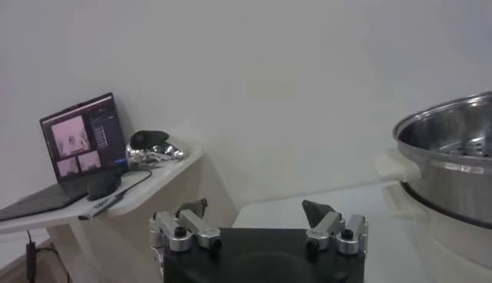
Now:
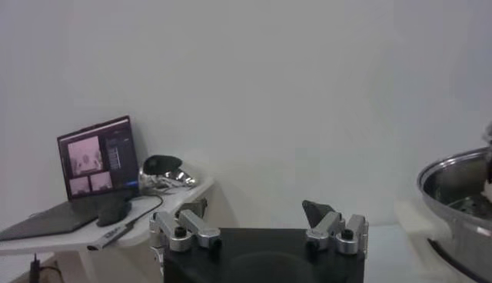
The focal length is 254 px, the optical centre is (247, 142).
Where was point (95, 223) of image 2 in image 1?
[86, 198]
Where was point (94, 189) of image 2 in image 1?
[82, 169]
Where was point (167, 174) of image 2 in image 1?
[154, 148]
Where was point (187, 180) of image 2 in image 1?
[176, 153]
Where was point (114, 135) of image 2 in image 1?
[99, 113]
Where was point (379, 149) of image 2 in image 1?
[361, 112]
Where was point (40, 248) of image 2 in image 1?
[32, 225]
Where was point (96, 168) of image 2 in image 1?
[83, 148]
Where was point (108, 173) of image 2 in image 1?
[95, 152]
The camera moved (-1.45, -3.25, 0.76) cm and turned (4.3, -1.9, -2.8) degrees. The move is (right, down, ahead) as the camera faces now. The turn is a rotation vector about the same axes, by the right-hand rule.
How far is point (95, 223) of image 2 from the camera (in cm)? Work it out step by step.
In image 1: (86, 198)
Lens distortion: small
Corrected for the turn = (86, 198) rotated by (-4.3, 1.9, 2.8) degrees = (92, 209)
Shift in y = 209 − 223 = -14 px
Pixels from centre = 209 − 142 = 67 px
Depth = (focal length × move down − pixels from centre × move ahead) ÷ shift = (254 × (-3.25) − 67 × 0.76) ÷ (-14) = (-825.5 − 50.92) ÷ (-14) = -876.42 ÷ (-14) = 62.6 cm
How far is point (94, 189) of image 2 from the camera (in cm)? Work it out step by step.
In image 1: (82, 169)
Lens distortion: small
Corrected for the turn = (82, 169) rotated by (-4.3, 1.9, 2.8) degrees = (91, 180)
Shift in y = 180 − 189 = -9 px, too small to triangulate
Depth ≈ 93.4 cm
